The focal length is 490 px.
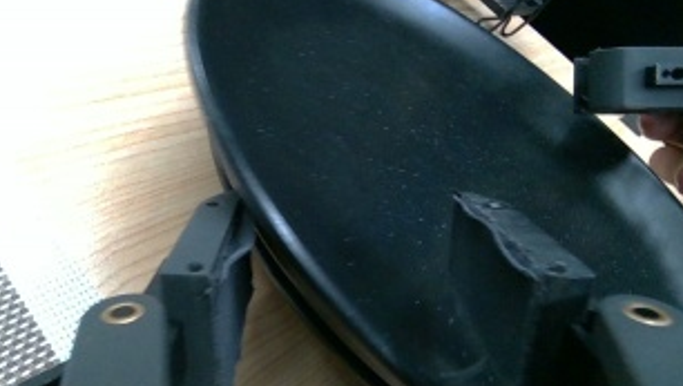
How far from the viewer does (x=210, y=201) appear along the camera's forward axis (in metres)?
0.09

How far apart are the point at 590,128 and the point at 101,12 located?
0.21 m

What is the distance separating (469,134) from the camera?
20.6 centimetres

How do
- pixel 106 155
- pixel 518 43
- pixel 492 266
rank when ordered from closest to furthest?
pixel 492 266
pixel 106 155
pixel 518 43

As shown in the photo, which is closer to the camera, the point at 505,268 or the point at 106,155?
the point at 505,268

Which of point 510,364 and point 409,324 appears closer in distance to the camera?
point 510,364

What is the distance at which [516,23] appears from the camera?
1.453ft

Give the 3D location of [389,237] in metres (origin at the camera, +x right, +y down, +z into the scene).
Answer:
(0.014, 0.013, 0.144)

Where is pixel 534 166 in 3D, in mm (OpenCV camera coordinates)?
(81, -11, 211)

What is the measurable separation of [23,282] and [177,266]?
62 millimetres

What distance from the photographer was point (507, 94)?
22.7cm

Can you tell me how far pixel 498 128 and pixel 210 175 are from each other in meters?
0.13

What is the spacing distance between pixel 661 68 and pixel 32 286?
21.8 cm

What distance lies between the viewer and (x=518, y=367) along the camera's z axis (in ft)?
0.25

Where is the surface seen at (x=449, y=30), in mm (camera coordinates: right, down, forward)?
(49, -74, 225)

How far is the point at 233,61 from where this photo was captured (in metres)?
0.14

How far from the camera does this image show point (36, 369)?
9.7 cm

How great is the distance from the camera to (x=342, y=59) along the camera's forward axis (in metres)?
0.19

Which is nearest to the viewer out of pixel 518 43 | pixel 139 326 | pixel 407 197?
pixel 139 326

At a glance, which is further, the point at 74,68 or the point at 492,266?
the point at 74,68

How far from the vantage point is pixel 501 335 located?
3.21 inches

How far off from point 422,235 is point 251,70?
0.07 meters
